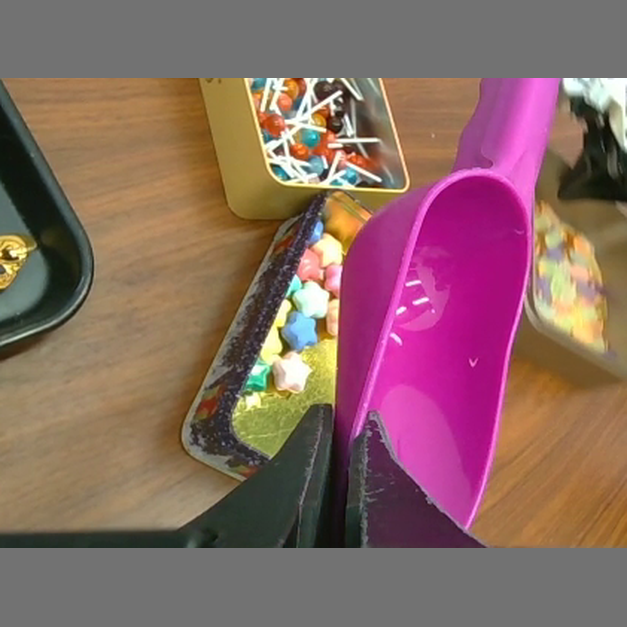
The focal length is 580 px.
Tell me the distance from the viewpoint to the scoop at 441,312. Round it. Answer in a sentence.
The camera is 0.18m from the scoop at 441,312.
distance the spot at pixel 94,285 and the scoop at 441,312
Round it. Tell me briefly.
Just about 0.20m.
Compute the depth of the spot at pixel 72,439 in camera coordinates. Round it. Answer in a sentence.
The depth is 0.29m.
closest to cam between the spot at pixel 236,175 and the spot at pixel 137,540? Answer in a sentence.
The spot at pixel 137,540 is closer to the camera.
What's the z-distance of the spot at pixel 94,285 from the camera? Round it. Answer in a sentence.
The spot at pixel 94,285 sits about 0.31m away.
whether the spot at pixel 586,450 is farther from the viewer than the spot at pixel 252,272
yes
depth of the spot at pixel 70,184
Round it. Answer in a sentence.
The spot at pixel 70,184 sits about 0.32m away.
